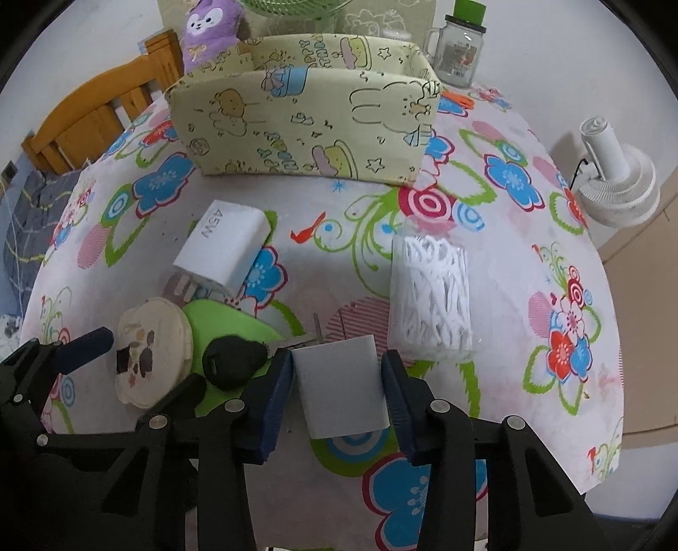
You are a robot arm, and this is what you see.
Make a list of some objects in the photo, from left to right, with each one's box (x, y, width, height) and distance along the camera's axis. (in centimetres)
- yellow fabric storage box: [166, 34, 274, 151], 13.4 cm
- green plastic object: [183, 300, 98, 117], 14.7 cm
- black key: [202, 335, 66, 56], 12.9 cm

